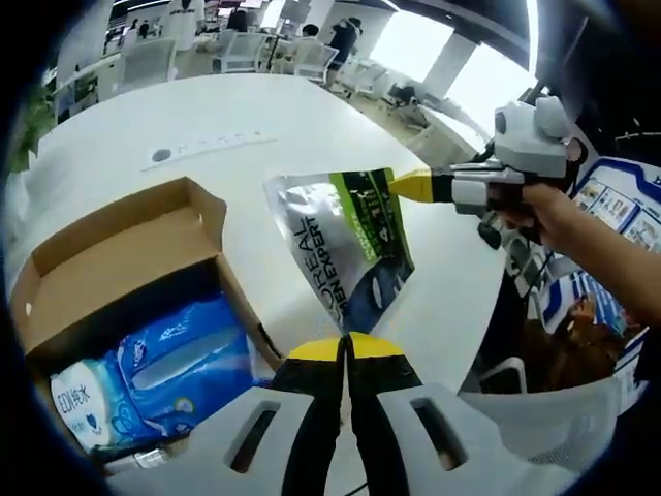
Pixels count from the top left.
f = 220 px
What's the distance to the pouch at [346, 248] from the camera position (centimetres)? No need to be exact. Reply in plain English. Roughly 16cm from the viewpoint.
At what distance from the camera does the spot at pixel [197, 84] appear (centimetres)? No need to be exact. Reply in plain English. Approximately 50cm.
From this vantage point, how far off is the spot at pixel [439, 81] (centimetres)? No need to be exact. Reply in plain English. It's roughly 337cm from the lens.
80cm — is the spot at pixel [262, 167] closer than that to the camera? yes
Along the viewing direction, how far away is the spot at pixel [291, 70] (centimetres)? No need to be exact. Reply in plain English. Roughly 203cm from the viewpoint.
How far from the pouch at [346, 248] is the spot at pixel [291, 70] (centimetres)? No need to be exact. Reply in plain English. Looks like 285cm.
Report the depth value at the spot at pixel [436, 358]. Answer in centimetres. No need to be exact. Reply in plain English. It's about 26cm away.
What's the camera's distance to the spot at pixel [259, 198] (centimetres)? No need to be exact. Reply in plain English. About 31cm from the camera.
